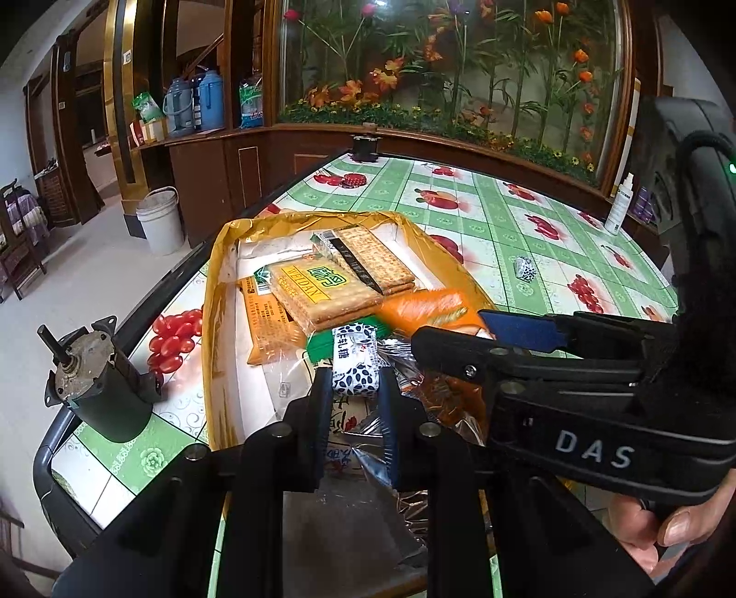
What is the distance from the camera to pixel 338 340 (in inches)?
5.08

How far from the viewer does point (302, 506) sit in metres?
0.117

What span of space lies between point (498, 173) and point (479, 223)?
98.7 centimetres

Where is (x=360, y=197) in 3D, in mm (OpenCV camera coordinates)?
(10, -160, 417)

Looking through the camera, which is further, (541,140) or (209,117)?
(209,117)

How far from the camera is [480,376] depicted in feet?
0.291

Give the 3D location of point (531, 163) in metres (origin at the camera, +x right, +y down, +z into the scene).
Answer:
(0.846, -0.662, 1.041)

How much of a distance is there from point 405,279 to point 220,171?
1429 mm

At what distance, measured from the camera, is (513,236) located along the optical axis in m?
0.366

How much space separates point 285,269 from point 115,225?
115.67 inches

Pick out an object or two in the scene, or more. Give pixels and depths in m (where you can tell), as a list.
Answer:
- loose patterned candy [526,268]: 0.279 m
- dark motor [97,373]
- green fruit-print tablecloth [529,221]: 0.425 m
- white spray bottle [619,207]
- yellow-rimmed tray [216,258]: 0.198 m

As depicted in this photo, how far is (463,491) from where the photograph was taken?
0.052 meters

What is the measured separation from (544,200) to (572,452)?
696 millimetres

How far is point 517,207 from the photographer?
46.8 centimetres

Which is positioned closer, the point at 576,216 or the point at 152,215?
the point at 576,216

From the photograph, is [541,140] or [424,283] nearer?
[424,283]

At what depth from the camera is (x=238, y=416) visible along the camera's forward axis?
148 millimetres

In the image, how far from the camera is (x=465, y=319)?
0.155 m
